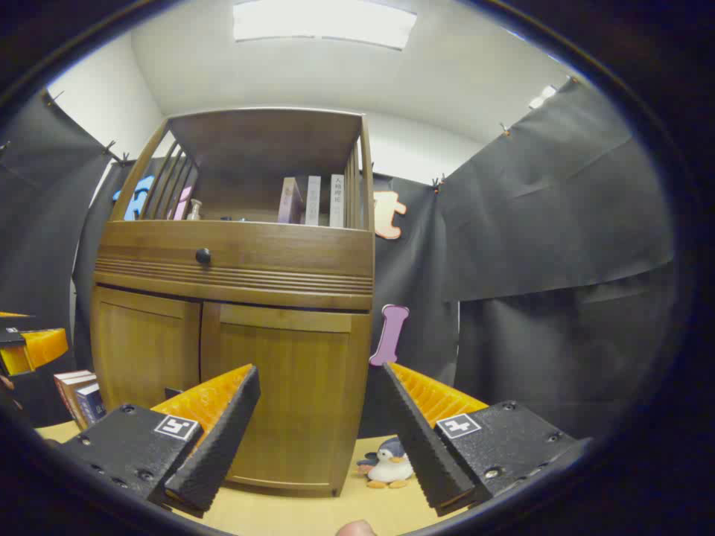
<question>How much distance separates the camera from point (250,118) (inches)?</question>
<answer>21.9 inches</answer>
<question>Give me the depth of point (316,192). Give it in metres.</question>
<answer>0.672 metres</answer>
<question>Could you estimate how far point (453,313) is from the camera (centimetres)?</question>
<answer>109.6 centimetres</answer>
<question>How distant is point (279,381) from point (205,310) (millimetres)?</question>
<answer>173 millimetres</answer>
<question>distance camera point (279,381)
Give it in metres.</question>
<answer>0.318 metres</answer>
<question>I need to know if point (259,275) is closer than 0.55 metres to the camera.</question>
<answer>Yes</answer>
